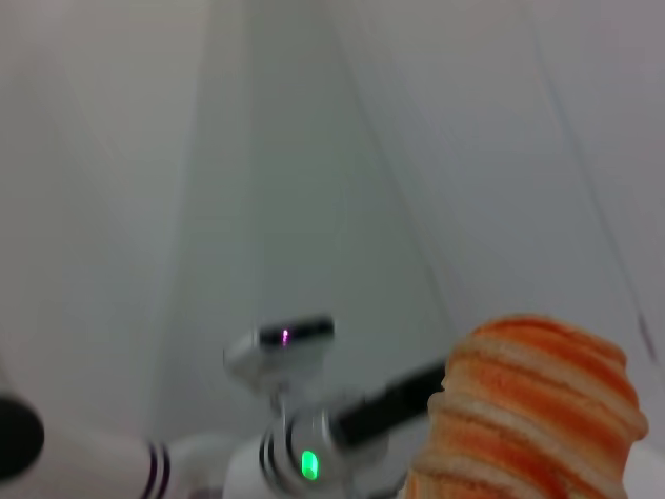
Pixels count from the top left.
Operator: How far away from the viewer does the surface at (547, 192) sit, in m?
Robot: The camera is 0.644 m from the surface at (547, 192).
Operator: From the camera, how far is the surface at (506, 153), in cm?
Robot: 67.1 cm.
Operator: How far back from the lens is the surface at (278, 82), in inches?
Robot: About 30.0 in.
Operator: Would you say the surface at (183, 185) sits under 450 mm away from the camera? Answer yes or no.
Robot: no
